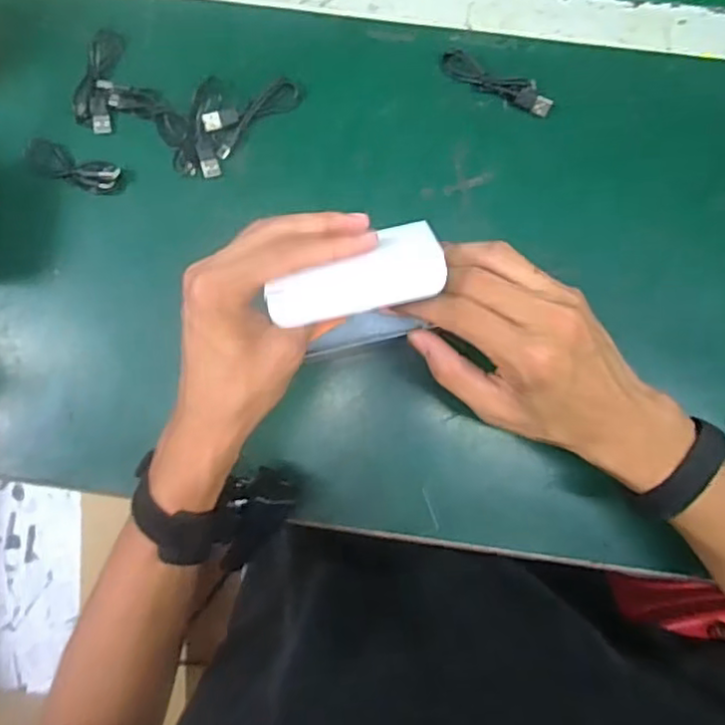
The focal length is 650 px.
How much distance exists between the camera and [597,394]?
360mm

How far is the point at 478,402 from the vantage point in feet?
1.207

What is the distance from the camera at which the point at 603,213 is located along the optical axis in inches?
20.05

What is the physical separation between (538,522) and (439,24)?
0.390m

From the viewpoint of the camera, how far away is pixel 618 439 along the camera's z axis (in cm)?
37.1

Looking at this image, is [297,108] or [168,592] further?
[297,108]

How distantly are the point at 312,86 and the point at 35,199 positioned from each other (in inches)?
9.08

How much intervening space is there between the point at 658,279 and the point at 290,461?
12.77 inches

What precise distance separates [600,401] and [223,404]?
209 millimetres

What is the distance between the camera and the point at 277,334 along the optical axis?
350mm

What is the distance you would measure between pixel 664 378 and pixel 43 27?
570 mm

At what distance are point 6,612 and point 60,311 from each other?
0.874 meters

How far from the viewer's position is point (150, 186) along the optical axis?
0.497 m

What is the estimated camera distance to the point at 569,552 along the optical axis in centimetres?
48.1

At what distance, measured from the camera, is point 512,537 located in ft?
1.602

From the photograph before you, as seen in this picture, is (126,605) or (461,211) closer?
(126,605)

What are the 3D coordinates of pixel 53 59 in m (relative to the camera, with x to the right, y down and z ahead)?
(-0.245, -0.240, 0.512)

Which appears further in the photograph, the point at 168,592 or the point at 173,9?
the point at 173,9

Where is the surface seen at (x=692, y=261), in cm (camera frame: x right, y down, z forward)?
(26.0, -8.0, 50.9)

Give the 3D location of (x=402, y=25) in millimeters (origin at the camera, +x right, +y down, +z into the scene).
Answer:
(31, -263, 505)

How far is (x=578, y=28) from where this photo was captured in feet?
1.636
